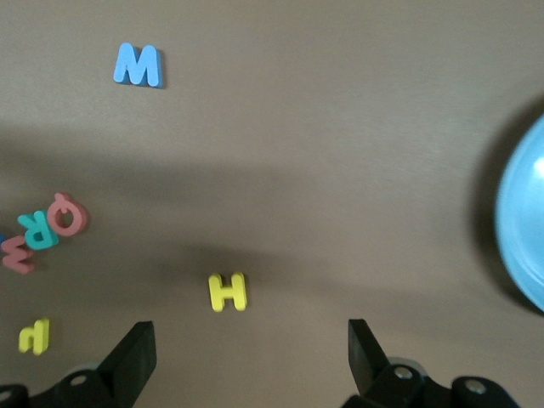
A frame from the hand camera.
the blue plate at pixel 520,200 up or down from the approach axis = up
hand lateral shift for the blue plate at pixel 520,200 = right 0.202 m
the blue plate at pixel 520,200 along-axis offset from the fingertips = 0.092 m
